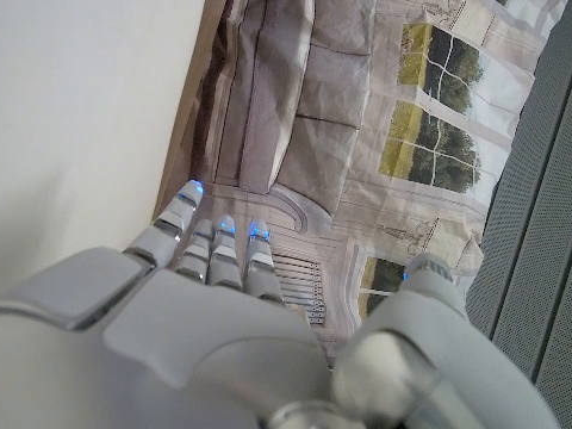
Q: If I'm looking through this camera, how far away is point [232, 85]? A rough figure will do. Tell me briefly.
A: 576mm from the camera.
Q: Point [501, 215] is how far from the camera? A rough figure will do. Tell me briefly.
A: Approximately 1490mm.
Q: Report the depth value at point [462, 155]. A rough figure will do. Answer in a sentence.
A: Its depth is about 672mm.
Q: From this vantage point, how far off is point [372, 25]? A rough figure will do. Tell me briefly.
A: Maybe 661mm.
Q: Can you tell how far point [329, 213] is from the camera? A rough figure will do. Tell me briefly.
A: 642mm from the camera.
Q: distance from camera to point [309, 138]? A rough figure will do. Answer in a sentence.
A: Its depth is about 620mm.
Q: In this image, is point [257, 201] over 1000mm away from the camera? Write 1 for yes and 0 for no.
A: 0
